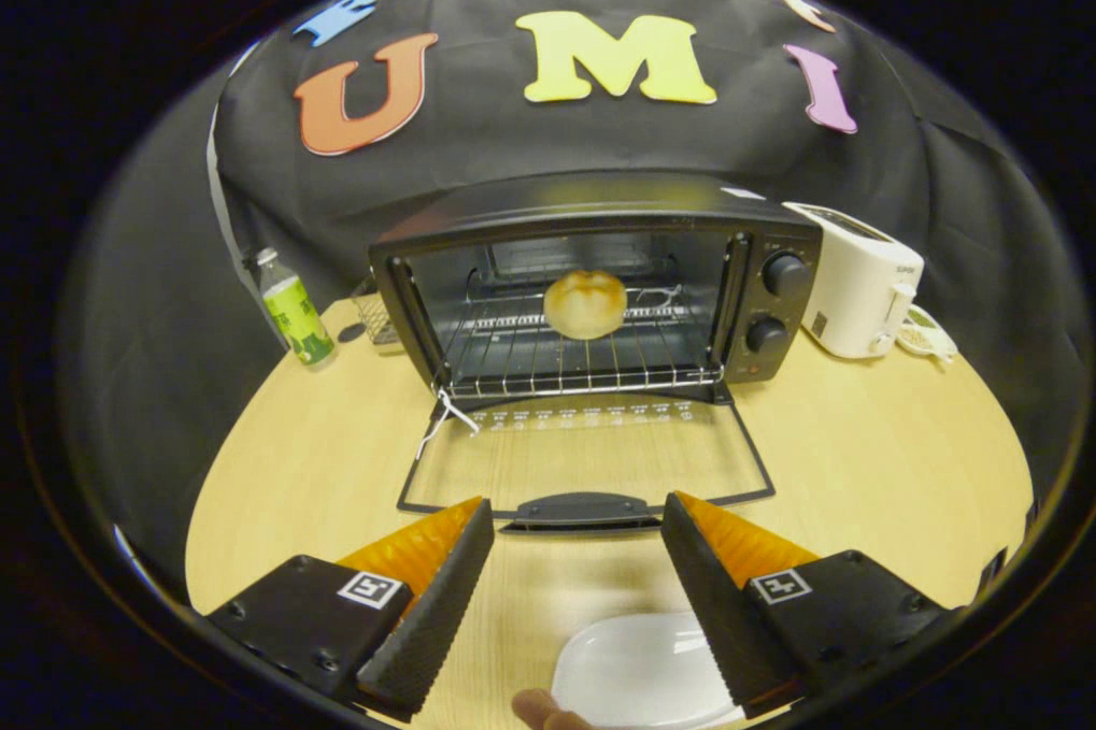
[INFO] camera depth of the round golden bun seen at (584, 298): 25.6 centimeters
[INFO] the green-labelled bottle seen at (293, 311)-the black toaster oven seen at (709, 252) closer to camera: The black toaster oven
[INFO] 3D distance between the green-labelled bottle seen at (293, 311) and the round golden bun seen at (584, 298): 37.8 centimeters
